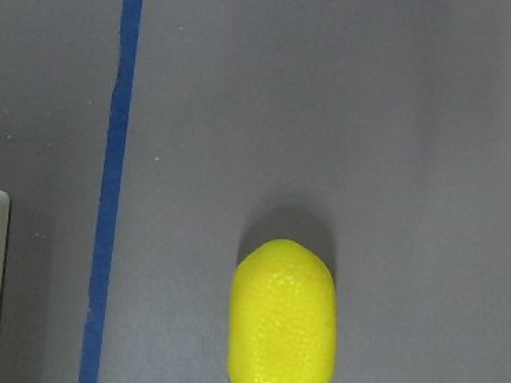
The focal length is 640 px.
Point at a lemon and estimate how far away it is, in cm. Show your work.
Pixel: (283, 307)
Opposite edges: (229, 328), (334, 334)
Span in the image = √((334 − 229)² + (334 − 328)²) = 105 px
Actual span ≈ 4.8 cm
Depth = focal length × actual span / span in the image = 640 × 4.8 / 105 = 29.3 cm
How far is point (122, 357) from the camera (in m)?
0.332
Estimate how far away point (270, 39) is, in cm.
32.9
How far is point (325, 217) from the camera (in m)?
0.331
